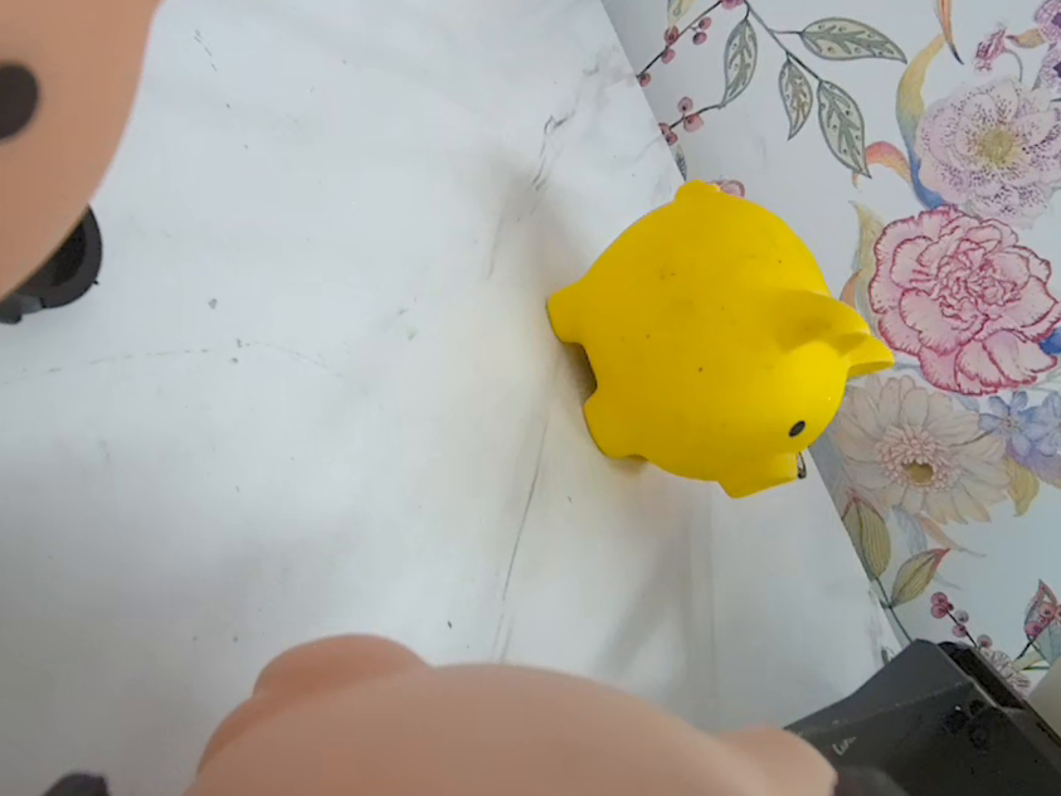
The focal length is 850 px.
true width of the piggy bank seen at (705, 321): 10.8 cm
